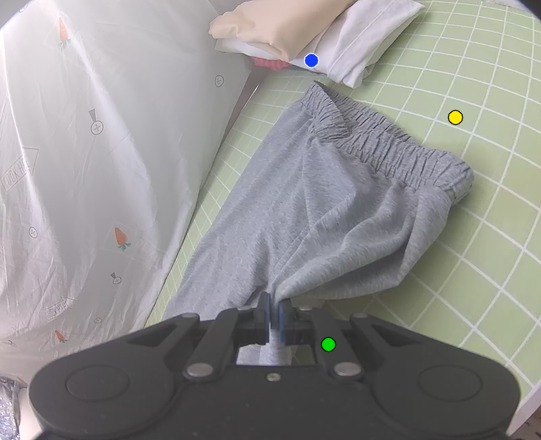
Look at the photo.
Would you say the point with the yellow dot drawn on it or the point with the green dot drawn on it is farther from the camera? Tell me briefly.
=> I think the point with the yellow dot drawn on it.
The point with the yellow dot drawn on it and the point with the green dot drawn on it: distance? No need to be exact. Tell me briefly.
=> The distance is about 27 centimeters.
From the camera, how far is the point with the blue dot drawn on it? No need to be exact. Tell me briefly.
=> That's 28 centimeters.
